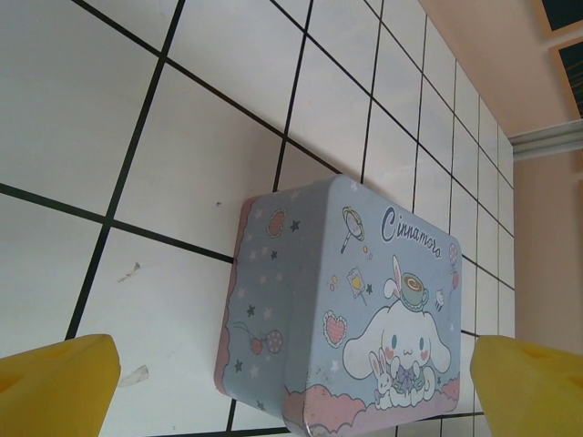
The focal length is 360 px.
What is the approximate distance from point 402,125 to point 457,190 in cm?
16.0

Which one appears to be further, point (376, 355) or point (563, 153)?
point (563, 153)

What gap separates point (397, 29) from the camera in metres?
0.417

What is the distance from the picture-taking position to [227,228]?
22.5 centimetres

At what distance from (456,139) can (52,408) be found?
0.555 m

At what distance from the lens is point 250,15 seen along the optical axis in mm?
256

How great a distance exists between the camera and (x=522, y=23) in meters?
0.516

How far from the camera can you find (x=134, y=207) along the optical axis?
18.6 cm

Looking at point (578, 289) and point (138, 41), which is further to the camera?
point (578, 289)

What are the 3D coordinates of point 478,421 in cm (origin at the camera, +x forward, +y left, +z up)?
(47.2, -25.0, -26.7)

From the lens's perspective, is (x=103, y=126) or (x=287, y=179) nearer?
(x=103, y=126)

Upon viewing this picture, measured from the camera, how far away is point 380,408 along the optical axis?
194 millimetres

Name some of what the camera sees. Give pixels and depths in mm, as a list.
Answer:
- tin [364, 301]: 193 mm

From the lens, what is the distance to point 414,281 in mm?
231

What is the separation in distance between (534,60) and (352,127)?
0.446 metres

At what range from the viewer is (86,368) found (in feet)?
0.267

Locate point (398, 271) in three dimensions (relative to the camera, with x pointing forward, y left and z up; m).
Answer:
(0.219, -0.066, -0.031)

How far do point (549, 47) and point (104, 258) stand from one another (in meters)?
0.677
